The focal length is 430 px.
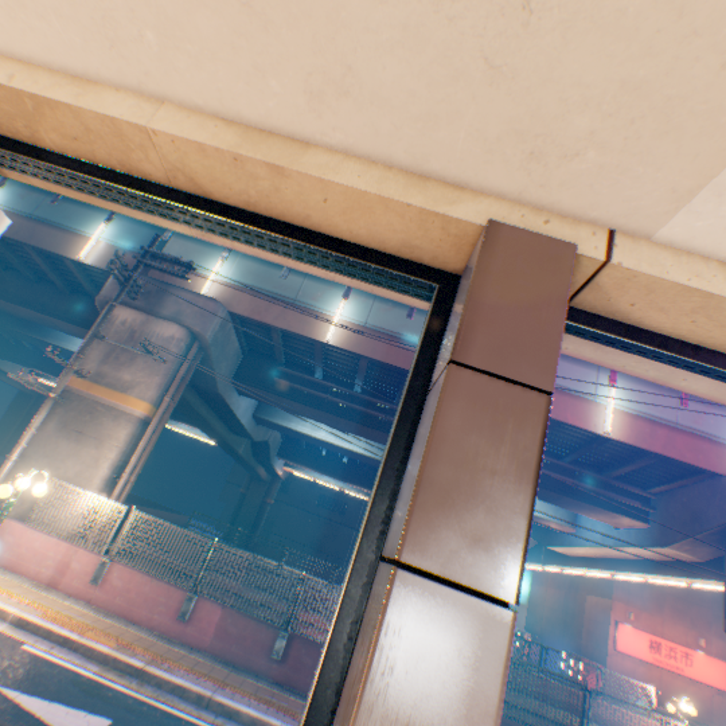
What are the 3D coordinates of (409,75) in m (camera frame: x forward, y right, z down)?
(1.29, 0.14, -0.86)

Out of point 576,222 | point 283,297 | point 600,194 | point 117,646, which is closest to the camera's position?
point 600,194

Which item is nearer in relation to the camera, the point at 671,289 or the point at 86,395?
the point at 671,289

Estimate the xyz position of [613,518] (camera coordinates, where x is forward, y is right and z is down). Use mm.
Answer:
(18257, 10353, 6414)

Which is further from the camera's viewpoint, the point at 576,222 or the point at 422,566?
the point at 576,222

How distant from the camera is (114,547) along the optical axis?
407 inches

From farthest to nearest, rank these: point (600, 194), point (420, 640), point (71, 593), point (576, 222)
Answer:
point (71, 593), point (576, 222), point (600, 194), point (420, 640)

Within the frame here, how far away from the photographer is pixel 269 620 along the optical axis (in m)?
10.3

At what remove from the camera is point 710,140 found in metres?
1.20

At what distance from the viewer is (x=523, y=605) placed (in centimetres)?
4986

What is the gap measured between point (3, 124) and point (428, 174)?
6.27ft

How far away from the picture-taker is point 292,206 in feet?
5.74

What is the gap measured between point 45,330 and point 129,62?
28.7 metres

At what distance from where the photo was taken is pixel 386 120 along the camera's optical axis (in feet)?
4.74

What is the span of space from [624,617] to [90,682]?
31.3 metres

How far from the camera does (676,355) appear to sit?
1.69 meters

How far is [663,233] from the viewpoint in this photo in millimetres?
1507

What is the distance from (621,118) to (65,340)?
28997 millimetres

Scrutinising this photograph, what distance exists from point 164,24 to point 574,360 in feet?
54.7

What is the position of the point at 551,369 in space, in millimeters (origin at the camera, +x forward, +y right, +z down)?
(1291, 556, 17)

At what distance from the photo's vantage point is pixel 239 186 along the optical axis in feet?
5.71

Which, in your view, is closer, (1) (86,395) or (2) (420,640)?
(2) (420,640)

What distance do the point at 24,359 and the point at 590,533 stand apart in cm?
4229
